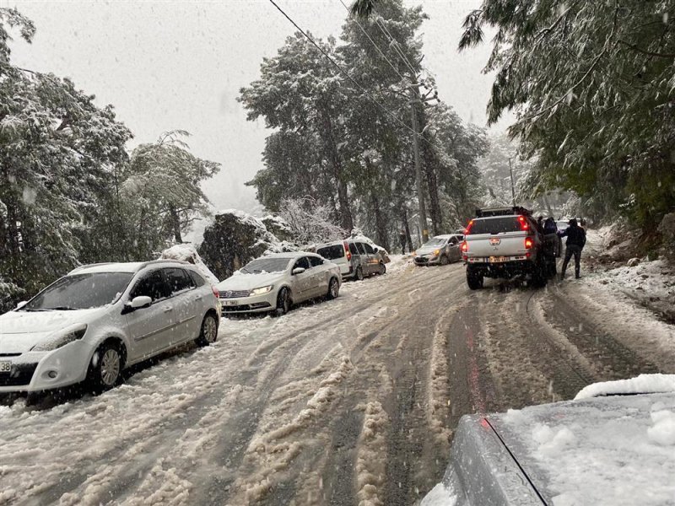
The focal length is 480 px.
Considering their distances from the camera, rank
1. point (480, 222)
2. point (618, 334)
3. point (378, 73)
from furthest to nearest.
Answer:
point (378, 73) → point (480, 222) → point (618, 334)

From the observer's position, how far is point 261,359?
7.16 metres

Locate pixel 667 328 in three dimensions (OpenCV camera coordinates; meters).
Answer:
(4.96, 1.13, 7.15)

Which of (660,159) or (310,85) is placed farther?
(310,85)

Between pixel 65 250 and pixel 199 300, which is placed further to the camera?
pixel 65 250

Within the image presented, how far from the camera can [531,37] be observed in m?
7.64

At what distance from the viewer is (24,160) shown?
1182 centimetres

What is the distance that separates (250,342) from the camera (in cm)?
852

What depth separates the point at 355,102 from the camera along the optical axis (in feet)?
105

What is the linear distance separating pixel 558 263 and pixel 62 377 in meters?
18.0

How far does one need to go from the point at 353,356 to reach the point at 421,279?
34.4 feet

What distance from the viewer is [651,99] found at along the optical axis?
7.63m

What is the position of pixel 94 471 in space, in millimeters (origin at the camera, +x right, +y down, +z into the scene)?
(-1966, 1762, 3846)

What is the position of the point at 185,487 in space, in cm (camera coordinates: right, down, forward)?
(-111, 170, 346)

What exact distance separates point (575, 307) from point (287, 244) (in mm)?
15765

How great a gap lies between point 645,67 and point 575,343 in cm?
451

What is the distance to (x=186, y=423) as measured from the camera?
15.6 ft

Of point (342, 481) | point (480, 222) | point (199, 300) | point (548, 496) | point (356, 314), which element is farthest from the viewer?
point (480, 222)

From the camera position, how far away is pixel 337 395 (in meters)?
5.22

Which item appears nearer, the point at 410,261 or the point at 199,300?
the point at 199,300

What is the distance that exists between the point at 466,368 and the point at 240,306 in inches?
265

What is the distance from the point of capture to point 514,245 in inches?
473

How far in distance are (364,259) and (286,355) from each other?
13.0m
